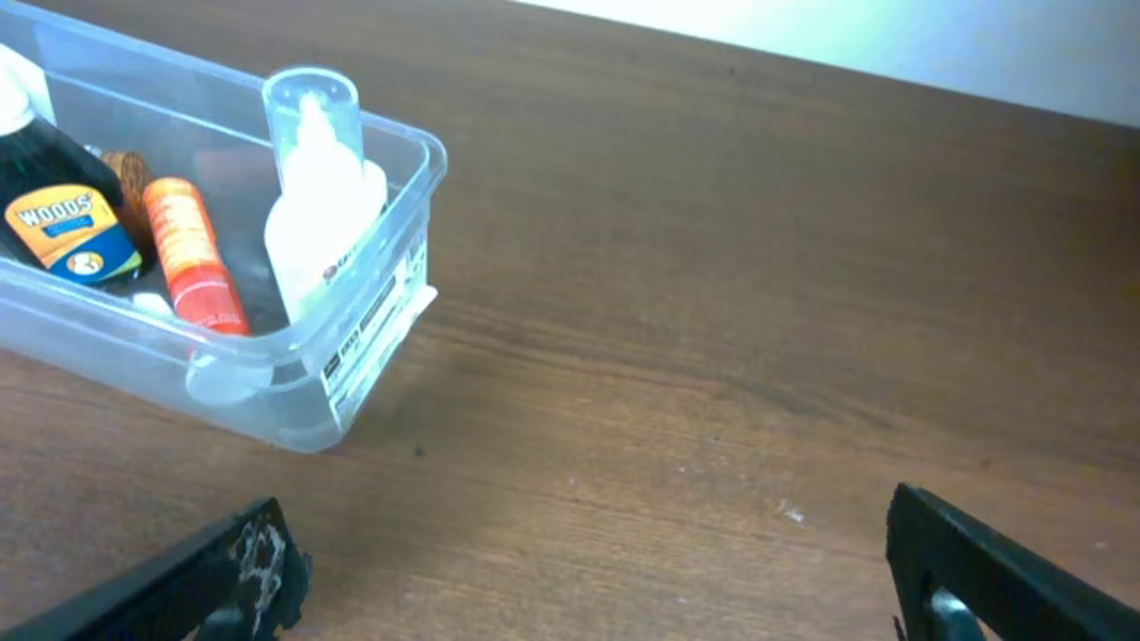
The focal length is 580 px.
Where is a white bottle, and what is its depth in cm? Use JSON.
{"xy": [333, 186], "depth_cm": 21.6}
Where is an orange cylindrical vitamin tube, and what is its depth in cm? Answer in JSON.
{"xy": [203, 292], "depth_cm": 27.2}
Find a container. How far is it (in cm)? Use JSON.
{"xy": [148, 100], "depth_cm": 28.4}
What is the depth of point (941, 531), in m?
0.08
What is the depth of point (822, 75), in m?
0.56
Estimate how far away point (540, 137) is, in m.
0.44
